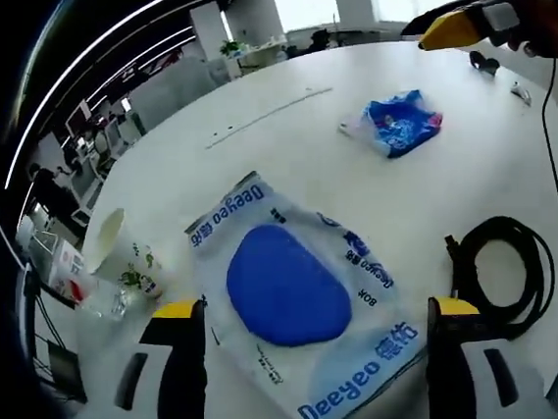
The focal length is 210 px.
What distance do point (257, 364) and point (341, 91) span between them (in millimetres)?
452

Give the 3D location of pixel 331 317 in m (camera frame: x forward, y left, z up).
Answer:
(0.118, -0.032, -0.070)

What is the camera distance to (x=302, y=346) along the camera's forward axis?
11.5cm

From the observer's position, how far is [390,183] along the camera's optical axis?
18.3 centimetres

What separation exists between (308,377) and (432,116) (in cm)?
33.5

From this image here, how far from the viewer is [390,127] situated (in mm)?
222

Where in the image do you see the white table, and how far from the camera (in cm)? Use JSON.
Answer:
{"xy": [270, 160], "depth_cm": 26.6}

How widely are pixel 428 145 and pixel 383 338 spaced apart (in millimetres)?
225

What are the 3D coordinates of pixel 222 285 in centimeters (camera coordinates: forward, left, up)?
(16.2, 4.9, -6.2)

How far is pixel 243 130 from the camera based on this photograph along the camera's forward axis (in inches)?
13.96

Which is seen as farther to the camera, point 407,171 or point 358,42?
point 358,42

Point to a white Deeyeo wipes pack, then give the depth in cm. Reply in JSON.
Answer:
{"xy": [289, 287], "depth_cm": 14.1}

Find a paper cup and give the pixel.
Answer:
(123, 257)

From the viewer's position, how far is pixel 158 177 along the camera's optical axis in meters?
0.366

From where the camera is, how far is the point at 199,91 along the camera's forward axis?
0.949 meters

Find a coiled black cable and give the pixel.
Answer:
[506,267]

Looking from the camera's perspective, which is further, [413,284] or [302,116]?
[302,116]

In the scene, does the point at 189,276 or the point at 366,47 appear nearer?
the point at 189,276

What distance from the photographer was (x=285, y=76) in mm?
569

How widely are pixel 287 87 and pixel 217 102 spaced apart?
252mm

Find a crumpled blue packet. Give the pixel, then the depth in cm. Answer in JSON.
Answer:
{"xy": [401, 122], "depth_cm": 22.3}

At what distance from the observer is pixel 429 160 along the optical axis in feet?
0.608
